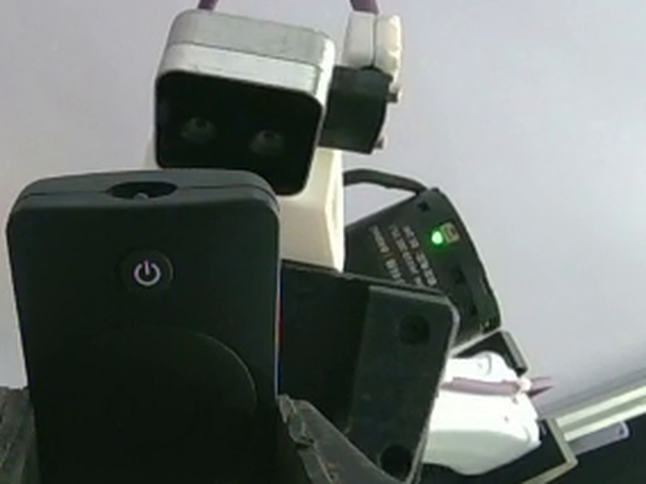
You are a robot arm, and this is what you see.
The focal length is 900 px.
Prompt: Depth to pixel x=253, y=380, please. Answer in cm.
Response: 13.1 centimetres

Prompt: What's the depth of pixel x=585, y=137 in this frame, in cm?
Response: 86.0 centimetres

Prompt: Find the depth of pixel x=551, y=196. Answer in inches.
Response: 34.4 inches

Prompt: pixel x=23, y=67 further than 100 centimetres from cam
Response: no

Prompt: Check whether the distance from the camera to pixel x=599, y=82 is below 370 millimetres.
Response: no

